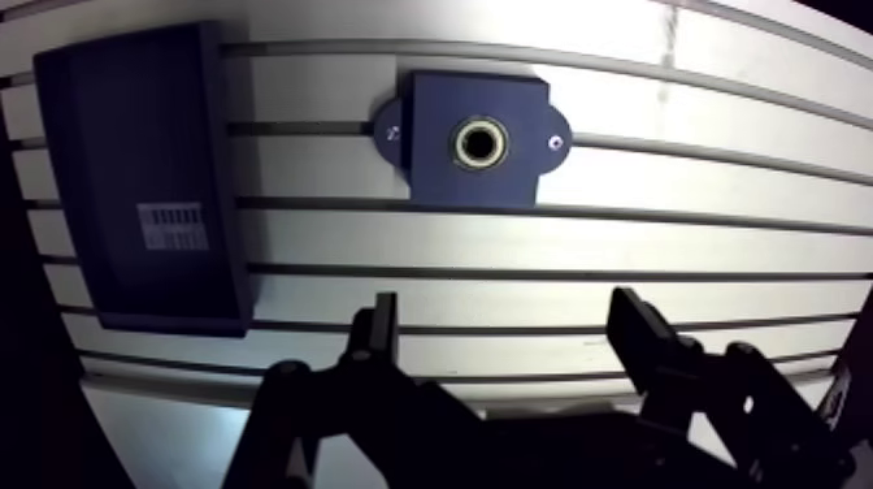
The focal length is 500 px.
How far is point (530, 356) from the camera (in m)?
0.38
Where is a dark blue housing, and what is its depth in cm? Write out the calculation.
Position in the image: (435, 167)
Edges: (371, 134), (572, 143)
Span in the image = sqrt((572 - 371)^2 + (143 - 134)^2) = 201 px
Physical span ≈ 12.1 cm
Depth = focal length * physical span / span in the image = 500 * 12.1 / 201 = 30.1 cm
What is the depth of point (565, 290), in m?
0.35
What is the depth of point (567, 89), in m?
0.28
